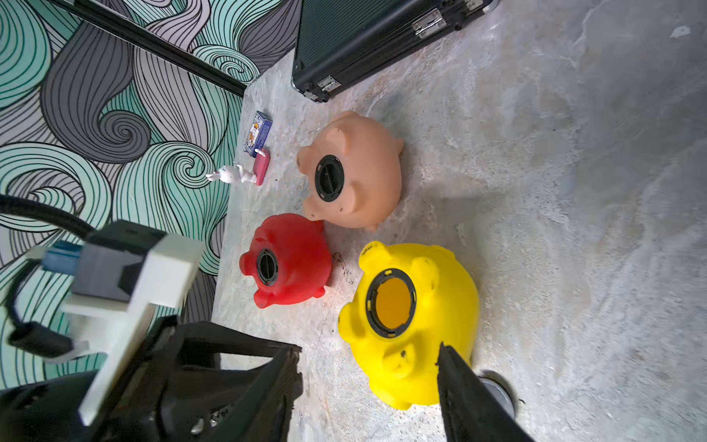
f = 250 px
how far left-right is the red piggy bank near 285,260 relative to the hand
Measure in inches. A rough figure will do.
Should be 4 in to the left.
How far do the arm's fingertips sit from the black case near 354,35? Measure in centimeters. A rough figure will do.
Something like 34 cm.
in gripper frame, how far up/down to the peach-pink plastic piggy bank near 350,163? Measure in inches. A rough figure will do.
It's 1 in up in the gripper's frame.
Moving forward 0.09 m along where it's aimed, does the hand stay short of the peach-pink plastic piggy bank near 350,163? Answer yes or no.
yes
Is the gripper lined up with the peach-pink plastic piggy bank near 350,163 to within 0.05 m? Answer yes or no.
yes
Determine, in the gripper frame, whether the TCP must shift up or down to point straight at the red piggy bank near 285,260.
Go down.
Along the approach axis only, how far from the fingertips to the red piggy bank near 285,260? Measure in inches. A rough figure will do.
About 7 in, forward only.
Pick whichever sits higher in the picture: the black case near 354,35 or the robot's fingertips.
The black case near 354,35 is higher in the picture.
